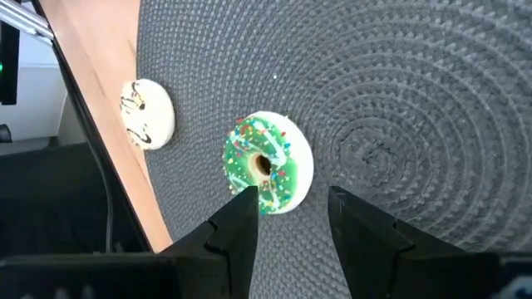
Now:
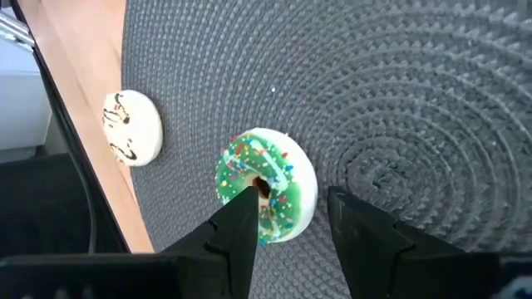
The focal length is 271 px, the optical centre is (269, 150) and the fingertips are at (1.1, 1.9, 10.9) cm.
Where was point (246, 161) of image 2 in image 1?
[250, 140]
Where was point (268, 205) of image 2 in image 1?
[269, 179]
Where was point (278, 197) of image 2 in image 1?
[278, 171]
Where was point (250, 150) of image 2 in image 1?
[253, 130]
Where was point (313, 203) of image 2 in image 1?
[309, 177]
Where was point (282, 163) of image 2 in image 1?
[281, 141]
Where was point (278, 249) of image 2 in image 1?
[279, 222]
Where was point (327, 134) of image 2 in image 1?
[323, 116]
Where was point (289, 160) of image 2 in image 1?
[287, 138]
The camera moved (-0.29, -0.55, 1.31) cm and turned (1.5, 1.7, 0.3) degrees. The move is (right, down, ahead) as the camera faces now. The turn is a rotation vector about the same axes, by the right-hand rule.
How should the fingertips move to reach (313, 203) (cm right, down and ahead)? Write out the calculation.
Same point in image 1: (309, 177)
Lens distortion: small
With the camera's turn undone = (309, 177) rotated by (-1.5, -1.7, -0.3) degrees = (301, 184)
Shift in y = 184 − 203 = -19 px
Pixels from centre = 184 − 150 = 34 px
Depth = (focal length × move down − pixels from centre × move ahead) / shift = (271 × (-0.55) − 34 × 1.31) / (-19) = (-149.05 − 44.54) / (-19) = -193.59 / (-19) = 10.2 cm
Right of the camera = (x − centre x) × depth / focal length = (313 − 269) × 10.2 / 271 = 1.7 cm
Down from the camera = (y − centre y) × depth / focal length = (203 − 150) × 10.2 / 271 = 2.0 cm
Offset = (right, down, depth) − fingertips = (1.7, 2.0, 10.2) − (1.1, 1.9, 10.9) = (0.6, 0.1, -0.7) cm
Would closing now pinch that exact spot? yes
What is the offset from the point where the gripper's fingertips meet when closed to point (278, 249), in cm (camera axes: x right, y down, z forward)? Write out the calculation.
Same point in image 1: (279, 222)
Lens distortion: small, but there's too little parallax to triangulate reliably
Depth ≈ 13.1 cm
Right of the camera = (x − centre x) × depth / focal length = (278 − 269) × 13.1 / 271 = 0.4 cm
Down from the camera = (y − centre y) × depth / focal length = (249 − 150) × 13.1 / 271 = 4.8 cm
Offset = (right, down, depth) − fingertips = (0.4, 4.8, 13.1) − (1.1, 1.9, 10.9) = (-0.7, 2.9, 2.2) cm
Would closing now pinch that exact spot? no
